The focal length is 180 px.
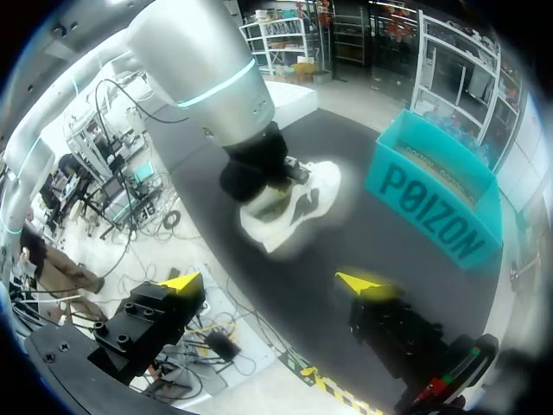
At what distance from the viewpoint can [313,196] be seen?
390 mm

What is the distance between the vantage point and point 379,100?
2.243 meters

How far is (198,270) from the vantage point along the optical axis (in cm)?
114.5

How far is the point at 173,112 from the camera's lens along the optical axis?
1113mm

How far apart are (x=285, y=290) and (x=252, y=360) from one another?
774mm

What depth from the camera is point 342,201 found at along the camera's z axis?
439 mm

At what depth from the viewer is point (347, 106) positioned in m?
2.168

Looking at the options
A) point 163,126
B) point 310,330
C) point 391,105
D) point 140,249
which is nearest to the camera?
point 310,330

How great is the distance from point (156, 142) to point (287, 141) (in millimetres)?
777

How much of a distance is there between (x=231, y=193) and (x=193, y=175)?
1.354 feet

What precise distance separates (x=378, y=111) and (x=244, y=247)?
2746 millimetres

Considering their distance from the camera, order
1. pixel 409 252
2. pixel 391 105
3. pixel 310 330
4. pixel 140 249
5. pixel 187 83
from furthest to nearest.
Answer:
1. pixel 391 105
2. pixel 140 249
3. pixel 409 252
4. pixel 310 330
5. pixel 187 83

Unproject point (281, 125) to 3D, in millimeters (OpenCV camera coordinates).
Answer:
(41, -319, 645)

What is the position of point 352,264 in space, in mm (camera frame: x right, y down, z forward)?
(174, 116, 350)

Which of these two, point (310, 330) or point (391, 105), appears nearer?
point (310, 330)

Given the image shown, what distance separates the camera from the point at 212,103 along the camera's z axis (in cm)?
14.4

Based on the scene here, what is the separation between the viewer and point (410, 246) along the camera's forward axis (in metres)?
0.335

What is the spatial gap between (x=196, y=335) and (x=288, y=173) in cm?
106.7

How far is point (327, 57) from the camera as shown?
2.554m

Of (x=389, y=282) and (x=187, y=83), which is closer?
(x=187, y=83)

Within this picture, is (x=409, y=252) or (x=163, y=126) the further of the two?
(x=163, y=126)

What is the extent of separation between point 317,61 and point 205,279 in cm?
384.5

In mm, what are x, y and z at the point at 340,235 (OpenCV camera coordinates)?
(160, 59, 391)
